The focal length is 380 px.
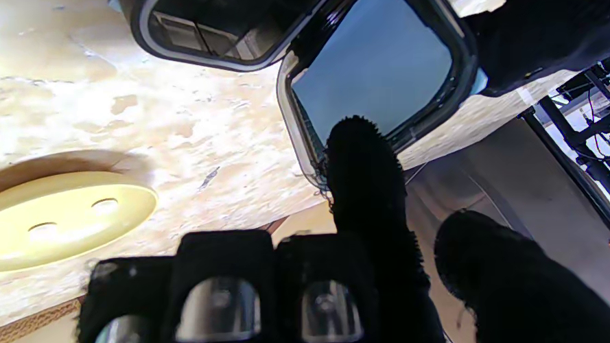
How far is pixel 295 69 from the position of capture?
0.156 meters

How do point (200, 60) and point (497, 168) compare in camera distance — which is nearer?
point (200, 60)

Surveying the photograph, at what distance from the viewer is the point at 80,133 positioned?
17.6 centimetres

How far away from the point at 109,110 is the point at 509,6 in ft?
0.531

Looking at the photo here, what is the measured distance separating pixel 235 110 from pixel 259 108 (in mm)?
17

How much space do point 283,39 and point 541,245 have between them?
2.484 feet

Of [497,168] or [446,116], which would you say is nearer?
[446,116]

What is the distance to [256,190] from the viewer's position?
38.8cm

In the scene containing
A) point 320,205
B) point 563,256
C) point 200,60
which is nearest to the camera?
point 200,60

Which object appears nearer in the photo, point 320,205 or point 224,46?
point 224,46

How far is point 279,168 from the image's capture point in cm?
35.8

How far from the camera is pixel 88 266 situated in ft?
1.160

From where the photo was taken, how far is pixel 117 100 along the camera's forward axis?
0.167 metres

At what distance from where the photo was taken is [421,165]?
77.1 cm

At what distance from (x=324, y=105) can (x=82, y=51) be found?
0.086m

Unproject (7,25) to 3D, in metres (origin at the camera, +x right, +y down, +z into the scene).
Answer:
(-0.087, -0.043, 0.116)

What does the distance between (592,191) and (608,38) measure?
75.6cm

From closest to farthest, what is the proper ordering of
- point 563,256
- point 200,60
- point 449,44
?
1. point 449,44
2. point 200,60
3. point 563,256

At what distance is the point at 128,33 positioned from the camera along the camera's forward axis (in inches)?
5.43

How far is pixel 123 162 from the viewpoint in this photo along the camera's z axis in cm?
21.7

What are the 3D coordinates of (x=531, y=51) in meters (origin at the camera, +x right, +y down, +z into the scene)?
(0.070, -0.037, 0.112)

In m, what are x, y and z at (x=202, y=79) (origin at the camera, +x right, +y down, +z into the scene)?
(-0.048, -0.043, 0.181)

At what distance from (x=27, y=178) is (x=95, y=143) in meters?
0.037
